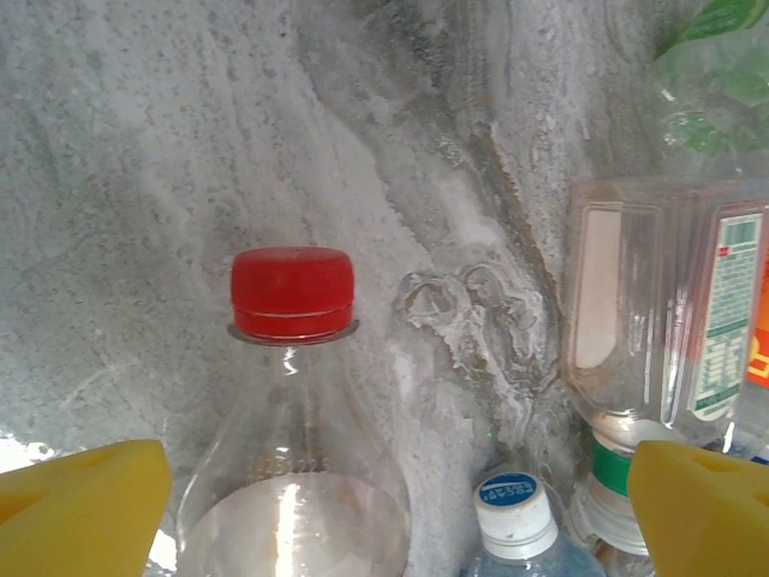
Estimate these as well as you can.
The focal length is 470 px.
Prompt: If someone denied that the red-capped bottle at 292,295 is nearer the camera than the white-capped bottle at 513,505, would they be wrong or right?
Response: wrong

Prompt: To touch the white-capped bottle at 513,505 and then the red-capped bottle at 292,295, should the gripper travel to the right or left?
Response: left

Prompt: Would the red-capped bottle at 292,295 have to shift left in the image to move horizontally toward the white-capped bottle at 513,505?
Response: no

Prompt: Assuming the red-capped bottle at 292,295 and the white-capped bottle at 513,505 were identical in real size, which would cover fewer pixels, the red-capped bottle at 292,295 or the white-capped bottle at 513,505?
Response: the white-capped bottle

